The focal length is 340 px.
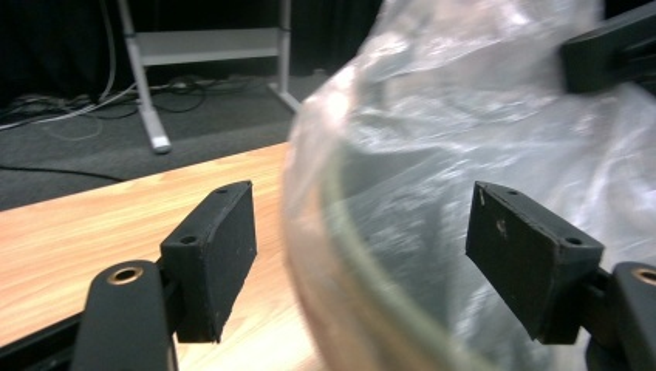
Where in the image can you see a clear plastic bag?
[466, 116]

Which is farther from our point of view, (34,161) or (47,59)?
(47,59)

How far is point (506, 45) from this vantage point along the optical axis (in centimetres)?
15.5

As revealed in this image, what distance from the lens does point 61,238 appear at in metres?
0.34

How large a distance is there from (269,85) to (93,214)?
5.869ft

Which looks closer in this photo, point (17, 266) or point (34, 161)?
point (17, 266)

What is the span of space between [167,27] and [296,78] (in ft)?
2.65

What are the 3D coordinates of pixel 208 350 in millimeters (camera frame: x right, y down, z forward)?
(-99, 138, 277)

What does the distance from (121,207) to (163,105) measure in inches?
62.06

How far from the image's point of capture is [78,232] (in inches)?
13.62

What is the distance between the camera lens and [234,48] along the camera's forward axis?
67.81 inches

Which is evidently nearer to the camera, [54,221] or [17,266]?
[17,266]

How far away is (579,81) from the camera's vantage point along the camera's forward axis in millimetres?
143

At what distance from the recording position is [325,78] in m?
2.31

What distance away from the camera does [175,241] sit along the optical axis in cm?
6.6

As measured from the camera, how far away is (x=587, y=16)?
5.86 inches

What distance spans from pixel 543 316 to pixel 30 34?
2.05 meters

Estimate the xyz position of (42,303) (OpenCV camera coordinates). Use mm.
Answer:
(-244, 102, 286)
